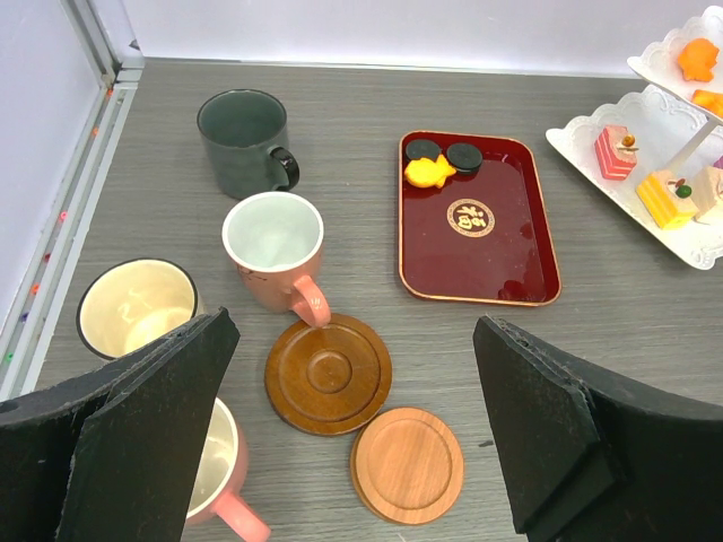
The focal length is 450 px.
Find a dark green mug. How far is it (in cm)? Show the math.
Position in the image: (242, 123)
Opposite edges: (207, 152), (286, 133)
Span in pixels = sqrt((286 - 207)^2 + (152 - 133)^2) = 81 px
Physical span ≈ 8.2 cm
Distance from the camera = focal length * physical span / span in pixels = 450 * 8.2 / 81 = 45.6 cm
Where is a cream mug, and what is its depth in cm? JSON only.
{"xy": [141, 298], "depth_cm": 37.7}
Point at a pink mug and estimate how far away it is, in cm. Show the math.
Position in the image: (272, 234)
Opposite edges: (269, 192), (279, 311)
Span in pixels = sqrt((279 - 269)^2 + (311 - 192)^2) = 119 px
Physical span ≈ 10.9 cm
Distance from the camera = focal length * physical span / span in pixels = 450 * 10.9 / 119 = 41.2 cm
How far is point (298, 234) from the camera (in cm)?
40.2
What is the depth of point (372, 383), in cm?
38.3
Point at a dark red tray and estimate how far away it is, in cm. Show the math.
Position in the image: (501, 260)
Opposite edges: (399, 218), (546, 218)
Span in pixels = 546 - 399 = 147 px
Physical span ≈ 16.6 cm
Distance from the camera = focal length * physical span / span in pixels = 450 * 16.6 / 147 = 50.8 cm
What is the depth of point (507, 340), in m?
0.119
